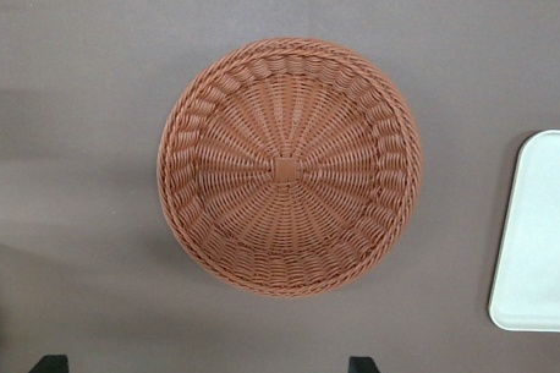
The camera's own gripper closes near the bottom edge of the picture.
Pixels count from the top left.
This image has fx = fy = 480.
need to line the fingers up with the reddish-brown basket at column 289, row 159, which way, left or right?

right

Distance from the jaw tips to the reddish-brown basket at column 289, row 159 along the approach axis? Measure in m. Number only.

0.413

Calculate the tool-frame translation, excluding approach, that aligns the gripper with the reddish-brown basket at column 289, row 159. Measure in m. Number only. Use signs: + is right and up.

[0.063, 0.047]

